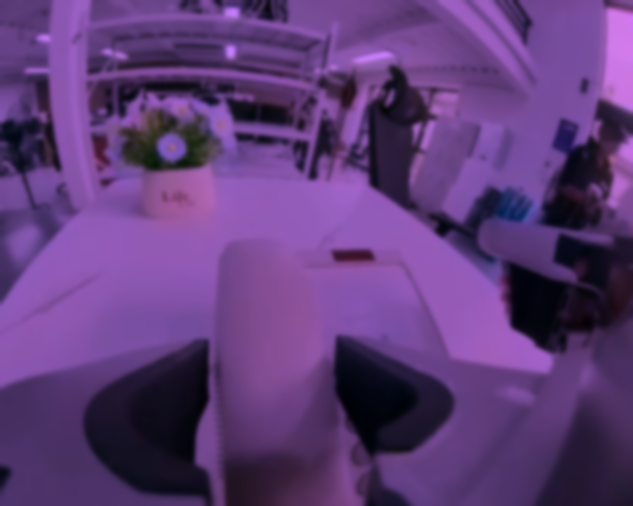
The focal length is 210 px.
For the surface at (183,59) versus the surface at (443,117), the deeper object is the surface at (183,59).
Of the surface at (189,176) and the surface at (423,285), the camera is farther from the surface at (423,285).
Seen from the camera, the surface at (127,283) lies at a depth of 6.4 inches.
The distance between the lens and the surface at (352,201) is 18.8 inches.
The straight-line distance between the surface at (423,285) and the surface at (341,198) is 10.7 inches.
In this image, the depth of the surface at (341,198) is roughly 18.8 inches.
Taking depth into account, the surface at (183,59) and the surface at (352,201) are 263.7 inches apart.
